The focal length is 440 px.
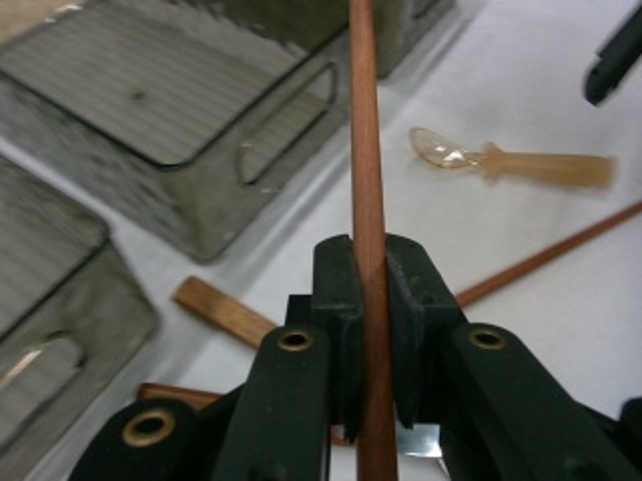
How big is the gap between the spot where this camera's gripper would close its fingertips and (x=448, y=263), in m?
0.137

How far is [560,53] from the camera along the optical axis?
35.2 centimetres

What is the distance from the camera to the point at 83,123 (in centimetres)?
18.0

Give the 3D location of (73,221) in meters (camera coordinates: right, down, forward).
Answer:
(-0.099, -0.008, 0.175)

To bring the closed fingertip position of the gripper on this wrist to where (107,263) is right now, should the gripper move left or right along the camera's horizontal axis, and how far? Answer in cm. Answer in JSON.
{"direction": "left", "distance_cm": 8.6}

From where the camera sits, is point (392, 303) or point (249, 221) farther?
point (249, 221)

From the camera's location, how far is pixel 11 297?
215 millimetres

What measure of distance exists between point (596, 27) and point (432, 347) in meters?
0.426

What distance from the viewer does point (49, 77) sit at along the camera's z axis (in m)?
0.306

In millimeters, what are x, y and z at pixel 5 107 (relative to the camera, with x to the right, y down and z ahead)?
(-163, -69, 227)

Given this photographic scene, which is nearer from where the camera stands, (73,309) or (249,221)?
(73,309)

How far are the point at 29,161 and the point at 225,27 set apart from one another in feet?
0.517

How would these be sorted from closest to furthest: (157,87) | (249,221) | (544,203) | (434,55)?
(249,221) → (544,203) → (157,87) → (434,55)

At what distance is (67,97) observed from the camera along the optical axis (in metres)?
0.296

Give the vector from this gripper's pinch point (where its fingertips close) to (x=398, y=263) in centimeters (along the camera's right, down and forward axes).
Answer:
(0.5, -0.3, -2.0)

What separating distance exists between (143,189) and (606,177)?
267 mm

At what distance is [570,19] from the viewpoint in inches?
14.97

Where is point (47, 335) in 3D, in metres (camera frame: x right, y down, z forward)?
(-0.090, 0.031, 0.144)

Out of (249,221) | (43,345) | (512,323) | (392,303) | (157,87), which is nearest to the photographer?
(392,303)

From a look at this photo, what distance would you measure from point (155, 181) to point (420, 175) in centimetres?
16.1

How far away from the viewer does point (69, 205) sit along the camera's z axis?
16.0cm

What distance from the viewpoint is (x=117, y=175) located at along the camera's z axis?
202 millimetres

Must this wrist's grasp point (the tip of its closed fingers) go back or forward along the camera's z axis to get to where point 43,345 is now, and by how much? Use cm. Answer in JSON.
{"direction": "forward", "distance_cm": 3.2}

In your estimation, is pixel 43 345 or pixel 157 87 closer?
pixel 43 345

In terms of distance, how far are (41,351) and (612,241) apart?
0.285 metres

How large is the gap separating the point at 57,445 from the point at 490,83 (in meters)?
0.346

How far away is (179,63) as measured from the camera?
323mm
